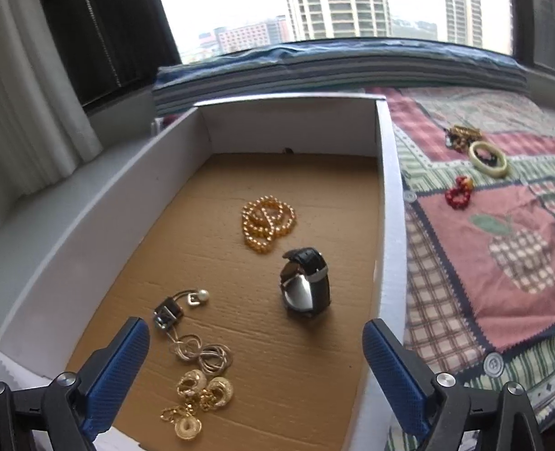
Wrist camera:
Prompt: Estimate how far from the lens the spot at pixel (161, 371) is.
Response: Approximately 21.6 cm.

Prompt: Say the depth of the spot at pixel (427, 332).
Response: Approximately 21.0 cm.

Prompt: Which is closer to where the photo was taken from, the spot at pixel (417, 413) or the spot at pixel (287, 360)?
Response: The spot at pixel (417, 413).

Prompt: What is the distance between the camera and the spot at pixel (470, 304)?
Response: Approximately 21.8 cm.

Prompt: distance camera the spot at pixel (185, 70)
Response: Approximately 64.8 cm.

